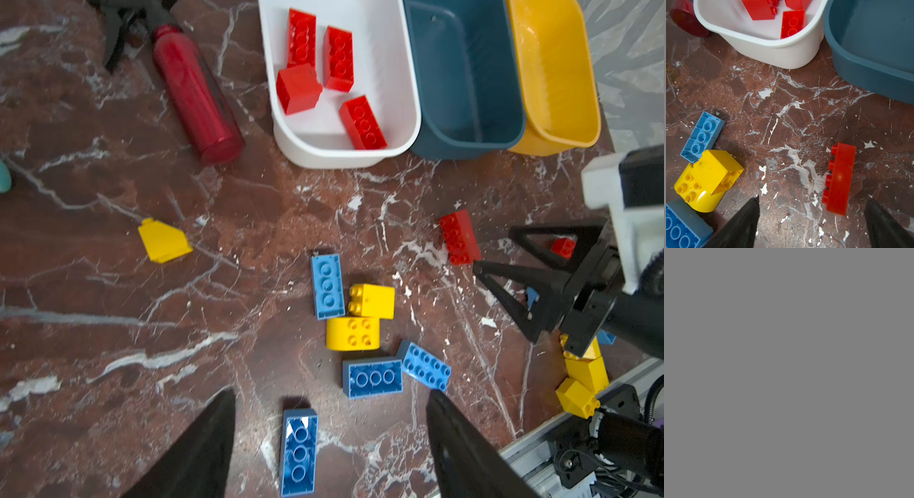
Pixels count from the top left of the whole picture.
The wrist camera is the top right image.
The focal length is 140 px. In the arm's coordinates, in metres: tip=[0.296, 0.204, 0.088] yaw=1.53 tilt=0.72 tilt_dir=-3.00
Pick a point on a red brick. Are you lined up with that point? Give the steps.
Red brick: pixel (840, 178)
Spot straight below the gripper: (818, 185)
Gap right in the image ≈ 0.025 m
Gap up in the image ≈ 0.010 m
Image right, in the arm's axes = (cos(yaw), sin(yaw)) = (cos(1.53), sin(1.53)) = (0.041, 0.999)
Image up, in the arm's axes = (-sin(yaw), cos(yaw)) = (-0.999, 0.041)
Move = gap right · image right + gap up · image up = 0.025 · (0.041, 0.999) + 0.010 · (-0.999, 0.041) = (-0.009, 0.025) m
Goal = tip + move = (0.296, 0.204) + (-0.009, 0.025) = (0.287, 0.229) m
Length of the move = √((-0.009)² + 0.025²) = 0.027 m
Lined up (within 0.02 m)? 0.027 ≥ 0.02, so no
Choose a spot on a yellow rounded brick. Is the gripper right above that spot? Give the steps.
Yellow rounded brick: pixel (709, 178)
Spot straight below the gripper: (818, 185)
Gap right in the image ≈ -0.122 m
Gap up in the image ≈ 0.009 m
Image right, in the arm's axes = (cos(yaw), sin(yaw)) = (cos(1.53), sin(1.53)) = (0.041, 0.999)
Image up, in the arm's axes = (-sin(yaw), cos(yaw)) = (-0.999, 0.041)
Move = gap right · image right + gap up · image up = -0.122 · (0.041, 0.999) + 0.009 · (-0.999, 0.041) = (-0.014, -0.122) m
Goal = tip + move = (0.296, 0.204) + (-0.014, -0.122) = (0.282, 0.082) m
Length of the move = √((-0.014)² + (-0.122)²) = 0.123 m
Lined up (within 0.02 m)? 0.123 ≥ 0.02, so no
